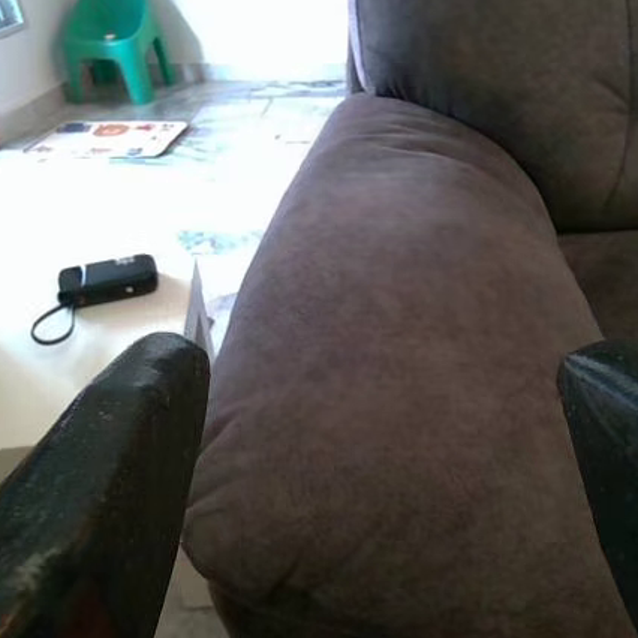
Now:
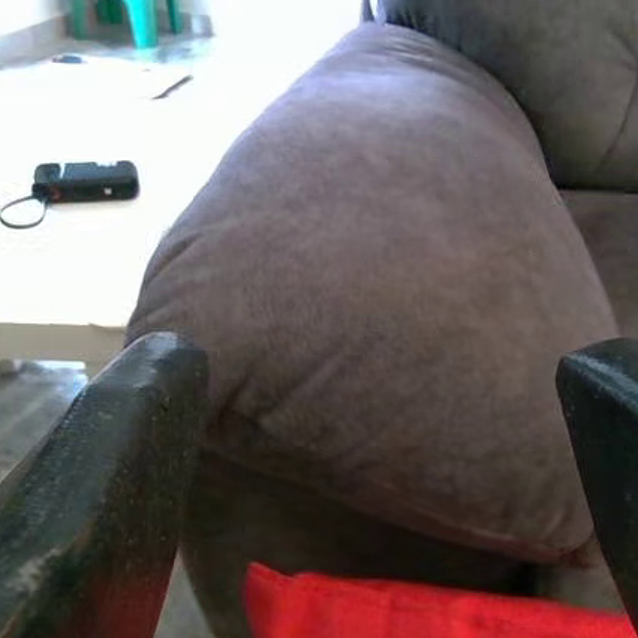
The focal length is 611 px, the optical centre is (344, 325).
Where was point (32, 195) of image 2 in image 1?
[59, 305]
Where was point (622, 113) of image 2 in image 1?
[619, 156]
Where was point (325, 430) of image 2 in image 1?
[374, 601]
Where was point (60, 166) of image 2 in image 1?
[81, 270]
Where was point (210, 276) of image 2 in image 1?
[249, 463]
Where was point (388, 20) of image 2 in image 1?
[378, 93]
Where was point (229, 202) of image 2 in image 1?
[257, 373]
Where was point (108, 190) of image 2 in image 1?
[130, 289]
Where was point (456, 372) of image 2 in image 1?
[489, 534]
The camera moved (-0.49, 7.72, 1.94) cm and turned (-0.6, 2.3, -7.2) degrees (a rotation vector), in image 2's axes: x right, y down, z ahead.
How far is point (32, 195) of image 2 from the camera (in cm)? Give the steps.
Match in image 1: (59, 305)
Lens distortion: small
Corrected for the turn = (59, 305) rotated by (0.6, -2.3, 7.2) degrees = (34, 260)
Disparity in y = 260 - 195 = 65 px
Pixels from centre = 260 - 325 = -65 px
Depth = (focal length * move down - pixels from centre * move ahead) / disparity = (611 * 7.72 - (-65) * 1.94) / 65 = (4716.92 - (-126.1)) / 65 = 4843.02 / 65 = 74.5 cm
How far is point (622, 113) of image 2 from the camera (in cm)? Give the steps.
Match in image 1: (619, 156)
Lens distortion: small
Corrected for the turn = (619, 156) rotated by (0.6, -2.3, 7.2) degrees = (610, 186)
Disparity in y = 186 - 113 = 73 px
Pixels from centre = 186 - 325 = -139 px
Depth = (focal length * move down - pixels from centre * move ahead) / disparity = (611 * 7.72 - (-139) * 1.94) / 73 = (4716.92 - (-269.66)) / 73 = 4986.58 / 73 = 68.3 cm
